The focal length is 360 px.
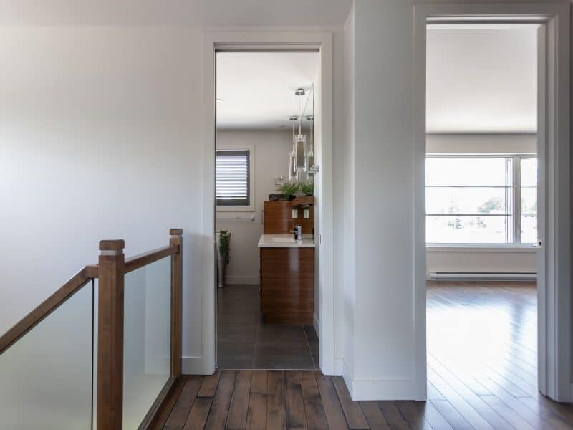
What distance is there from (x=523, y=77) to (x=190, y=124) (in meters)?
3.59

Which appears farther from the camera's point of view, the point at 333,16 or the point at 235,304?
the point at 235,304

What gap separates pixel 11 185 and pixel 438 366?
3291 millimetres

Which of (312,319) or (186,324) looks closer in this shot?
(186,324)

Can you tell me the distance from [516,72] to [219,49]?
3074 mm

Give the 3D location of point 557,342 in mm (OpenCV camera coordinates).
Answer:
(1603, 756, 2145)

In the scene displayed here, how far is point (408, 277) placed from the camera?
7.17 feet

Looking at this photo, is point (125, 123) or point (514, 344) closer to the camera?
point (125, 123)

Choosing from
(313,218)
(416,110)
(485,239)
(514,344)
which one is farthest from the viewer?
(485,239)

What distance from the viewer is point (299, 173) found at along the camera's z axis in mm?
5445

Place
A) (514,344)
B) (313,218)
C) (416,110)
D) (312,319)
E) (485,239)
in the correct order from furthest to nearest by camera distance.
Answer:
(485,239) > (313,218) > (312,319) > (514,344) > (416,110)

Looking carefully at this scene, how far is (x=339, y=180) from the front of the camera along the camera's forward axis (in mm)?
2525

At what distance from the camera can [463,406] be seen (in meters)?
2.06

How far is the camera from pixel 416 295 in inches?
85.7

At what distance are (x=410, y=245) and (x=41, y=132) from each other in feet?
8.54

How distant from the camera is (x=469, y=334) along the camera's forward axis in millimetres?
3406

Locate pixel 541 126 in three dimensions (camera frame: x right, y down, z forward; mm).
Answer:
(1574, -547, 2242)

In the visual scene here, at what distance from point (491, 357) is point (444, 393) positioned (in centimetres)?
88

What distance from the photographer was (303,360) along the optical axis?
2758 mm

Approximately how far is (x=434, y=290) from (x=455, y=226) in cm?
163

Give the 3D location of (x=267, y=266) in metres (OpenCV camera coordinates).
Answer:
(-0.20, 0.53, 3.75)

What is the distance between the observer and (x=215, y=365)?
2.62m

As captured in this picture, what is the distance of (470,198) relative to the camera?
258 inches
